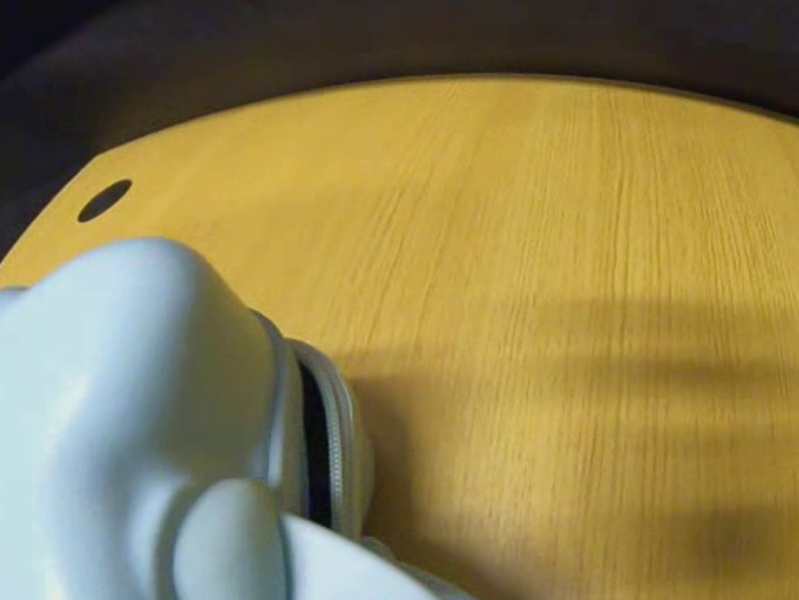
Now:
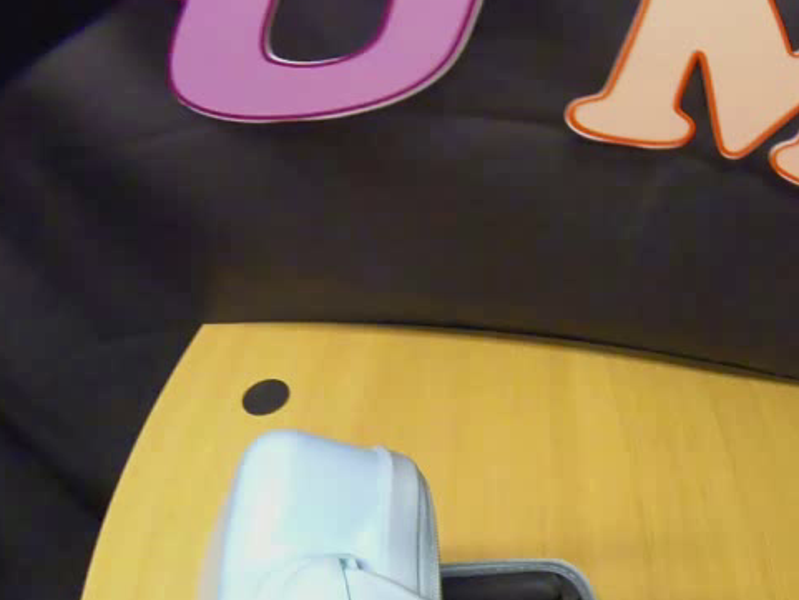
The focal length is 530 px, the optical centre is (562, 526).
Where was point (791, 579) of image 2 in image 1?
out of view
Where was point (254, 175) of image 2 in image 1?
out of view
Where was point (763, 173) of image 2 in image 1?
out of view
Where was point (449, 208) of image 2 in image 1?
out of view
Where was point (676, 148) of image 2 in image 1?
out of view
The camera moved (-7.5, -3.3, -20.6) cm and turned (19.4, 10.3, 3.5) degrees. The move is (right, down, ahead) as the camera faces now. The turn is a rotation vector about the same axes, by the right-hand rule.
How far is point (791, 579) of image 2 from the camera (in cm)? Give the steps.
Same point in image 1: out of view, so can't triangulate
Estimated depth ≈ 45.1 cm
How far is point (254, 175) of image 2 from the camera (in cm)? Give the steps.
Same point in image 1: out of view, so can't triangulate
Estimated depth ≈ 27.0 cm
